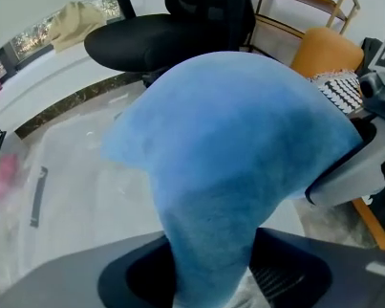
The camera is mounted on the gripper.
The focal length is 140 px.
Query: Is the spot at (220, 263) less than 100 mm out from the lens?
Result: yes
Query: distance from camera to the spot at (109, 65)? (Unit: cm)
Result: about 38.6 cm
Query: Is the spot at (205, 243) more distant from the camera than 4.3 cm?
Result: yes
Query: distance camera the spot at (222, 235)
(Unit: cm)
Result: about 6.4 cm
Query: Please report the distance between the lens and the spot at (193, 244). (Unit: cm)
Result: about 6.4 cm
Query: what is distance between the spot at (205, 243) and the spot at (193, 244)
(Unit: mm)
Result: about 6 mm
